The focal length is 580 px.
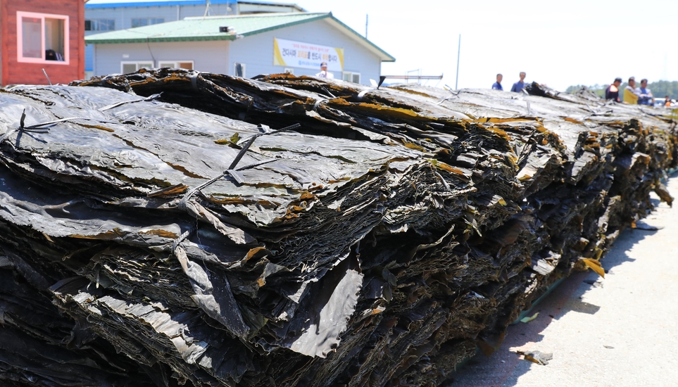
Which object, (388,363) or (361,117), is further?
(361,117)

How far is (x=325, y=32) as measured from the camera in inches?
919

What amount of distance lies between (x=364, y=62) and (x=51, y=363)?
79.2ft

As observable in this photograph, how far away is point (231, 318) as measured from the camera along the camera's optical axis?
178 centimetres

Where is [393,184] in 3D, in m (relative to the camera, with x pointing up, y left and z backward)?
(0.04, -0.22, -2.38)

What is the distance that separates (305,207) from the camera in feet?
6.20

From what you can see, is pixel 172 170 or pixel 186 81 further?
pixel 186 81

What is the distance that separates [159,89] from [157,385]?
2.34 meters

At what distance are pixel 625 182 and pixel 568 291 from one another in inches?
70.7

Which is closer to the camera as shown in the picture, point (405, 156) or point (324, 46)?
point (405, 156)

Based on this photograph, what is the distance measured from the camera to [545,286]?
496 centimetres

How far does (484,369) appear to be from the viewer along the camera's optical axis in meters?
4.08

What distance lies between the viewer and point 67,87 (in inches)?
139

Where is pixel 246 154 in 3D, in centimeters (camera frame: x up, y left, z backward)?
(16, 39, -245)

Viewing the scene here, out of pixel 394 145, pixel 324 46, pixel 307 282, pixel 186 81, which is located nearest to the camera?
pixel 307 282

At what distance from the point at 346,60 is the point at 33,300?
2285 centimetres

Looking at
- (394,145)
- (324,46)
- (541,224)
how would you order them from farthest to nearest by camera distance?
(324,46), (541,224), (394,145)

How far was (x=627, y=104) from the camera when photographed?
1250 centimetres

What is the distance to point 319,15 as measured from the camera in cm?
2230

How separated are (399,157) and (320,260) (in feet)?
2.40

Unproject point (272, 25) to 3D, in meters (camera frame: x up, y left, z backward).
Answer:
(5.95, 2.35, -20.61)

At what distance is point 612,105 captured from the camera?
33.3ft

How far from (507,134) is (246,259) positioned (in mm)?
2502
